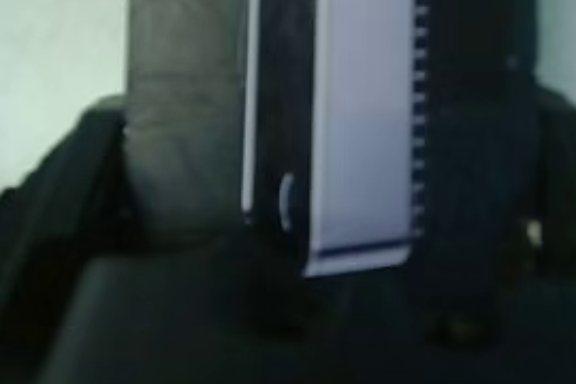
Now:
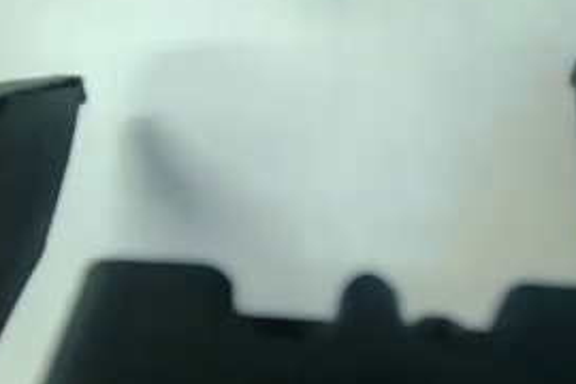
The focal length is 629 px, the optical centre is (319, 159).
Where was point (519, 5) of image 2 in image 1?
out of view
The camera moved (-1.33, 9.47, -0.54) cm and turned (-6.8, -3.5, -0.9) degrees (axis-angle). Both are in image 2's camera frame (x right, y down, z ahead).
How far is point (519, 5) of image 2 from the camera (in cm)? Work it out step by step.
In image 1: out of view, so can't triangulate
Depth ≈ 11.7 cm
